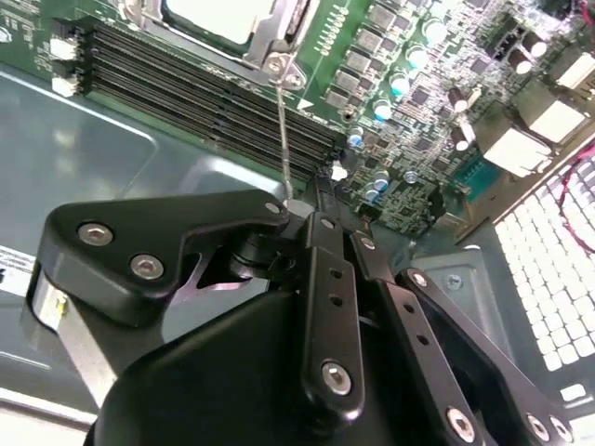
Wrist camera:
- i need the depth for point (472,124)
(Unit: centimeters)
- I'd say 18.7 centimeters.
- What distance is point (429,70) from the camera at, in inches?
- It's roughly 6.8 inches from the lens.
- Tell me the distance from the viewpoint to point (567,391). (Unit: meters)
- Roughly 0.119 meters.
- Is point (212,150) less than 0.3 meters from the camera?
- yes
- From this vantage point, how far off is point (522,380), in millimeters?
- Roughly 89 millimeters.
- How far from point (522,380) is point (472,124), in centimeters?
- Roughly 13.7 centimeters.
